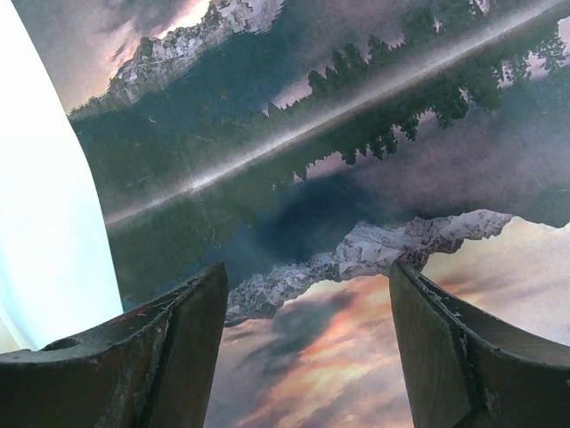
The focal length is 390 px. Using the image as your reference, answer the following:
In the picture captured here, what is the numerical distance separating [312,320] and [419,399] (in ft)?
0.24

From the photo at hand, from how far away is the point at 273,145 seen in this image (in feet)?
0.51

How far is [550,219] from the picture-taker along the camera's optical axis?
11.7 cm

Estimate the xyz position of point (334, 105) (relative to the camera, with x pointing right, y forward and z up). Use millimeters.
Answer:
(18, 139, 39)

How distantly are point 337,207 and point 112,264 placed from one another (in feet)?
0.46

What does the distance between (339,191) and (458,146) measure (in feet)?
0.15

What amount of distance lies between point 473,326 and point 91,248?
8.22 inches

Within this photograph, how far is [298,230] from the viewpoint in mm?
162

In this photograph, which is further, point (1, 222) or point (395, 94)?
point (1, 222)

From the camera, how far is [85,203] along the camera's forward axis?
0.22 m

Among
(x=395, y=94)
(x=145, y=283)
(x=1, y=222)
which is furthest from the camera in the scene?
(x=1, y=222)

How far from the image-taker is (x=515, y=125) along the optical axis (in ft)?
0.38

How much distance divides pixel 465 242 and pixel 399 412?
0.09m

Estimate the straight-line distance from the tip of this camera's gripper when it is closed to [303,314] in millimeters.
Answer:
35

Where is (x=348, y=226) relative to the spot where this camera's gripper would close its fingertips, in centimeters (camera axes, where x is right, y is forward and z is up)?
(1.6, 0.3, 1.6)

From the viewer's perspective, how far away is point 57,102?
203mm

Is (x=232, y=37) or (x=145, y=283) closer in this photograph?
(x=232, y=37)

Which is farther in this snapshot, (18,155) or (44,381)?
(18,155)

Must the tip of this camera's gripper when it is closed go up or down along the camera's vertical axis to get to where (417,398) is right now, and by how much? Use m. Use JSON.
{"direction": "down", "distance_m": 0.032}

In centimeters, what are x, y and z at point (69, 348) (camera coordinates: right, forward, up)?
(-3.9, 7.3, -2.4)

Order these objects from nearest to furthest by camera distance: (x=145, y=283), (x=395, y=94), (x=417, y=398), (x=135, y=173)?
(x=417, y=398) < (x=395, y=94) < (x=135, y=173) < (x=145, y=283)

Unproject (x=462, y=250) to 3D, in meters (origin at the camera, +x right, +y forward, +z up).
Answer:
(0.064, 0.133, -0.013)

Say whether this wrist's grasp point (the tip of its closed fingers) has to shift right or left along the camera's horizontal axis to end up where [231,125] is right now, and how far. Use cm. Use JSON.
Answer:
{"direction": "left", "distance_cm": 3.1}

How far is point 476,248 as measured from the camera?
0.13 meters

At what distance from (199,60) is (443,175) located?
106 mm

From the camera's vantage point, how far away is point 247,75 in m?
0.15

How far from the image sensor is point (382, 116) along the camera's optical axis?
0.13m
